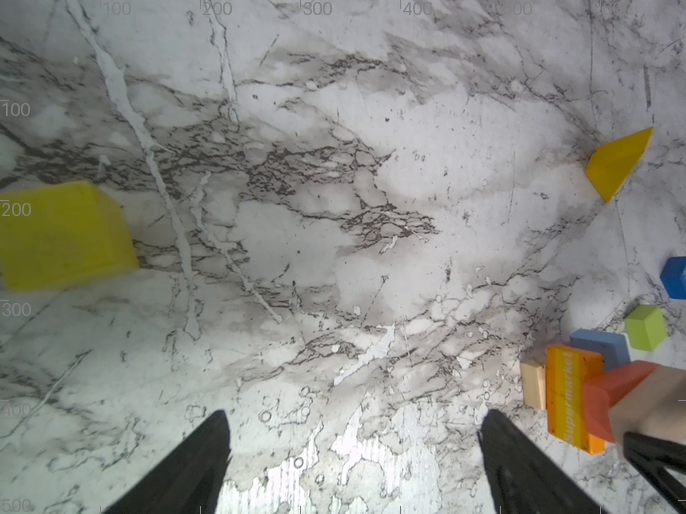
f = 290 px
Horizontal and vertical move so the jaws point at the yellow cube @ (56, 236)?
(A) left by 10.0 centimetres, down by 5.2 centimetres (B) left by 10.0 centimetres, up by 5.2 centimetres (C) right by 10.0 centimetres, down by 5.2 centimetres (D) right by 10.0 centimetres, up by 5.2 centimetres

B

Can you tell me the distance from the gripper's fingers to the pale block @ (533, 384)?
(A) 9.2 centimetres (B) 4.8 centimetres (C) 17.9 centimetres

C

